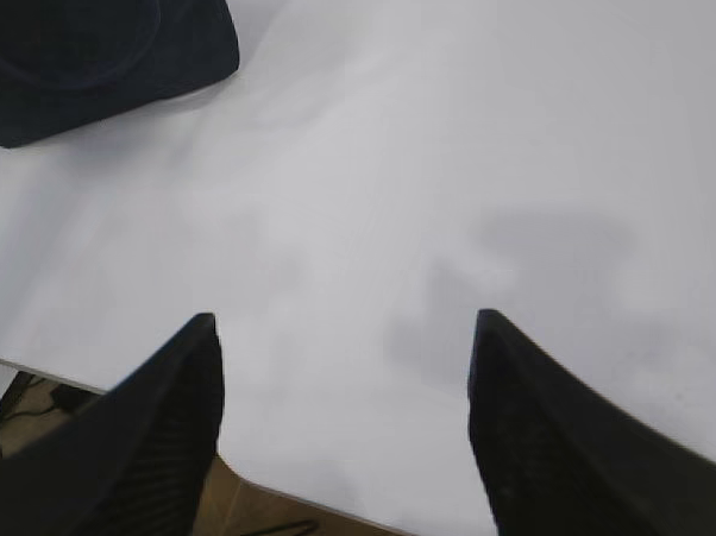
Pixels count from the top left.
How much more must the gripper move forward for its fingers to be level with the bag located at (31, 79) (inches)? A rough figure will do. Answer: 14 inches
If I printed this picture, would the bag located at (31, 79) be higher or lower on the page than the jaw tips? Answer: higher
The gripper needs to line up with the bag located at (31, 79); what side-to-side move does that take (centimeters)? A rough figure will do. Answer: left 22 centimeters
